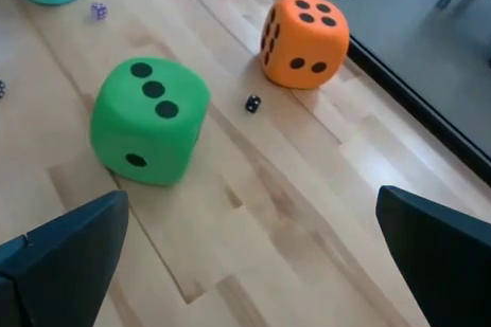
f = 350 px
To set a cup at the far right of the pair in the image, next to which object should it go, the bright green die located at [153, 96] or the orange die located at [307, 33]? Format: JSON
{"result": "the orange die"}
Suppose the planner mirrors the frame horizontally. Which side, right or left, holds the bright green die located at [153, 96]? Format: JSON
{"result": "right"}
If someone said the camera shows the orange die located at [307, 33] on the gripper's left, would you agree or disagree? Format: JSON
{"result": "disagree"}
